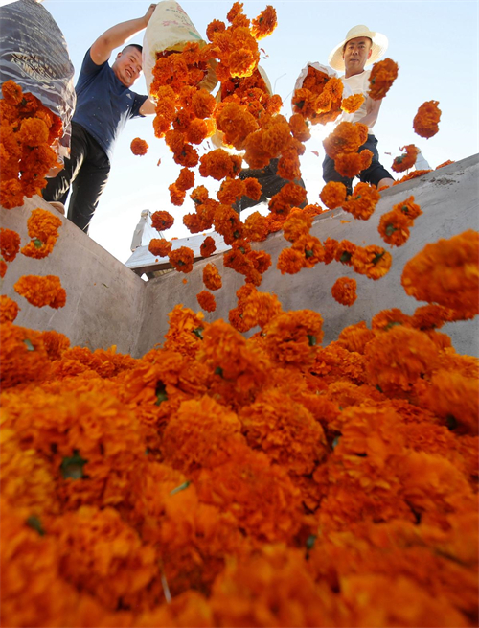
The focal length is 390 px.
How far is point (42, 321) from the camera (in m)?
1.533
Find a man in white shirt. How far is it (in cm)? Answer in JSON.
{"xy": [369, 110], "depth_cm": 201.2}
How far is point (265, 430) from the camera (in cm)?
74.7
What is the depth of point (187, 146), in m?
1.603
